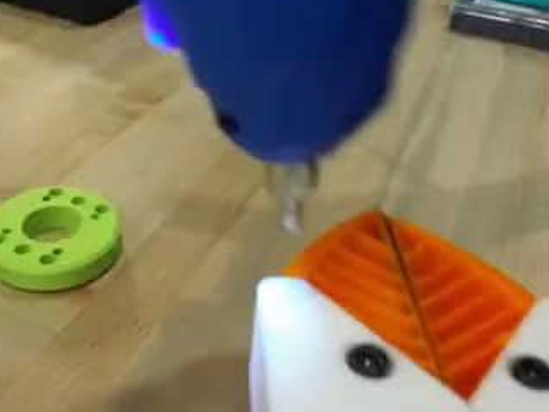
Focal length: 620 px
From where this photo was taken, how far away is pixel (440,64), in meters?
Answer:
0.707 meters
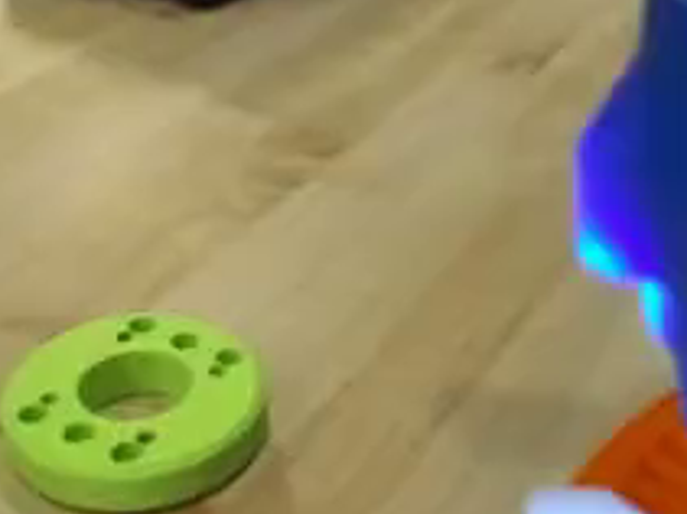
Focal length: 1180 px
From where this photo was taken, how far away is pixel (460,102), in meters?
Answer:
0.648 meters
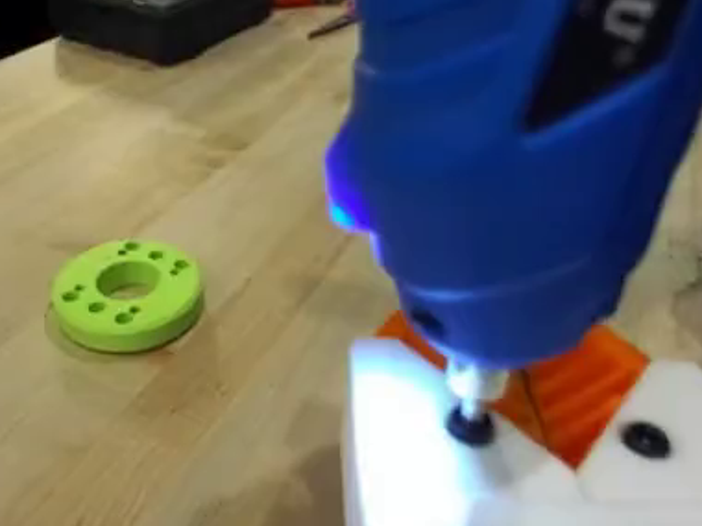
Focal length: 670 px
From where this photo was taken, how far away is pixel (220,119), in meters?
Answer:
0.626 meters
